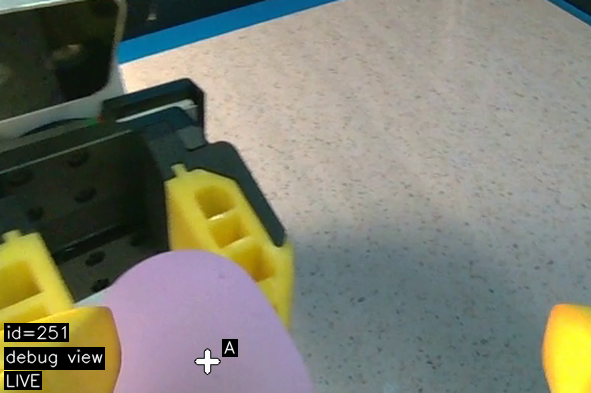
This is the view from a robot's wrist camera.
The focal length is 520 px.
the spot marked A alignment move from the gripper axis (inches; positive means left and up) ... [1.0, -0.6]
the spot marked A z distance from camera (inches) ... 4.2
